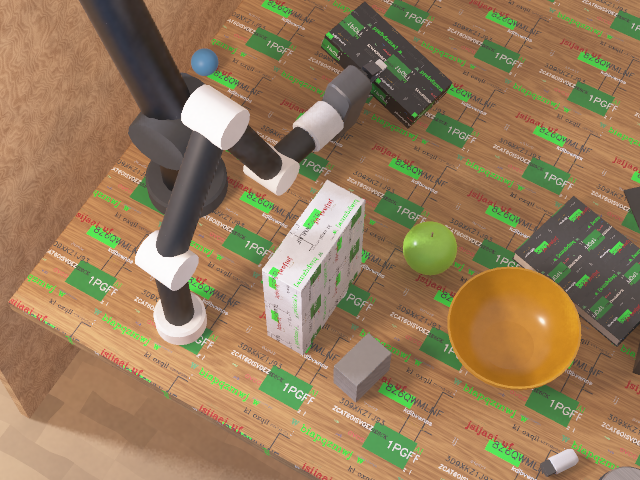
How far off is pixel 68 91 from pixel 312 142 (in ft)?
1.29

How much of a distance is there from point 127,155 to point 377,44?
41.3cm

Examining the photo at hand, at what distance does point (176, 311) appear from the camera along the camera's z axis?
1658mm

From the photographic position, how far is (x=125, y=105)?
2.06 m

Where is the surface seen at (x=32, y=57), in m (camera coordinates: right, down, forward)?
(-0.403, -0.256, 1.728)

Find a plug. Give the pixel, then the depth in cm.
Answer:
(559, 462), 162.6 cm

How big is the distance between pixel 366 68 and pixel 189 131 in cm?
28.7

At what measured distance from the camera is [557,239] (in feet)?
5.83

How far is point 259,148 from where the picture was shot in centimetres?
159.2

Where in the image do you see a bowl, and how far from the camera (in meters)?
(514, 328), 1.731 meters

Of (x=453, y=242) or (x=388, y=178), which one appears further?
(x=388, y=178)

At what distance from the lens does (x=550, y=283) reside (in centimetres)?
169.8

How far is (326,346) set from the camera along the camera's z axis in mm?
1722

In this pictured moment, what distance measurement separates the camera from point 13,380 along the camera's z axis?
2171 millimetres

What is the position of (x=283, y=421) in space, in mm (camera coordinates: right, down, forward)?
(-49, 246, 1670)

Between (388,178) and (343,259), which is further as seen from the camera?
(388,178)

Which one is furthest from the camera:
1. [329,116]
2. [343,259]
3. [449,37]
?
[449,37]

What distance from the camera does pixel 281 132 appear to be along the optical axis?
74.45 inches

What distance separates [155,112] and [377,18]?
410 millimetres
